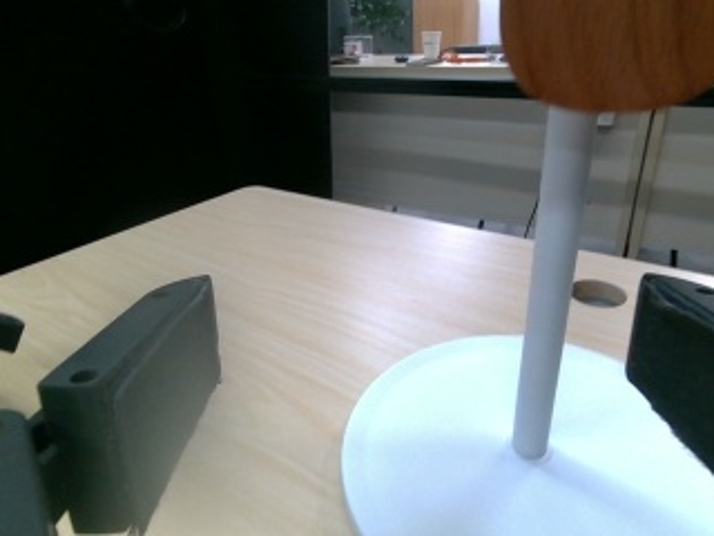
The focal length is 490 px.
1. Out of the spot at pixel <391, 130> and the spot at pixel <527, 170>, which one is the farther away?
spot at pixel <391, 130>
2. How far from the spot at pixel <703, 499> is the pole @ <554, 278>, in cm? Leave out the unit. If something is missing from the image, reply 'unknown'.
13.3
